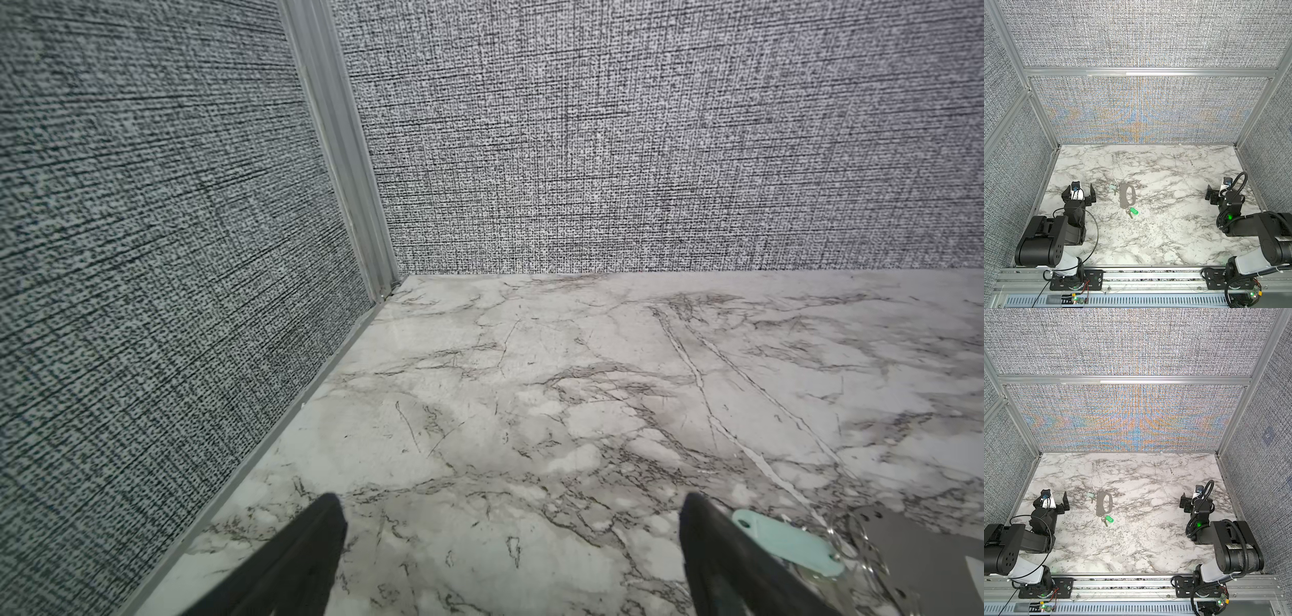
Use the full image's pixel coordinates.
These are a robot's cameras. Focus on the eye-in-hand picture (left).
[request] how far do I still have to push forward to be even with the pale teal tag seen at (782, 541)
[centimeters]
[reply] Around 5.6 cm
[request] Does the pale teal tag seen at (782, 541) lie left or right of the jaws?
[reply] Right
